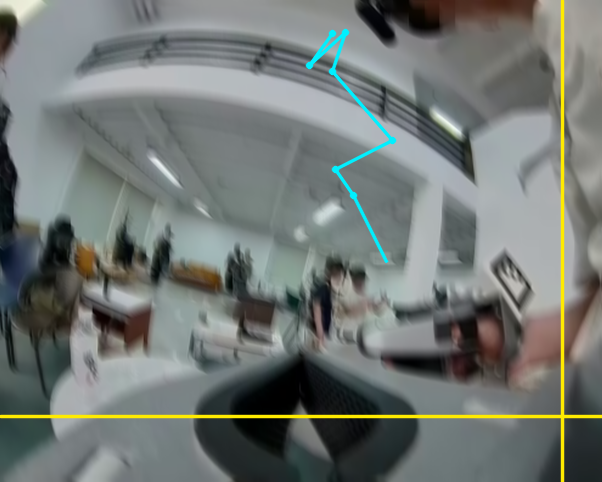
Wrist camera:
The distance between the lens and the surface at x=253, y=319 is 11.3 ft.
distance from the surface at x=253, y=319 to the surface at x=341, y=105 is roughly 12.2 ft
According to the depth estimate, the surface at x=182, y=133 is 7.7 ft from the camera.
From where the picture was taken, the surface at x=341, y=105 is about 5.4 ft away.
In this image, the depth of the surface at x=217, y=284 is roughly 15.5 ft.
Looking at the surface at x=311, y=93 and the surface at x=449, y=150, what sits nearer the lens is the surface at x=311, y=93.
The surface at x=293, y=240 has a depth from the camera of 16.9 ft.
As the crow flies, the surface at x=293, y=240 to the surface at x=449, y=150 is 13.3 ft.
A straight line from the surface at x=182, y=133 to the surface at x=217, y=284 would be 12.3 ft long.
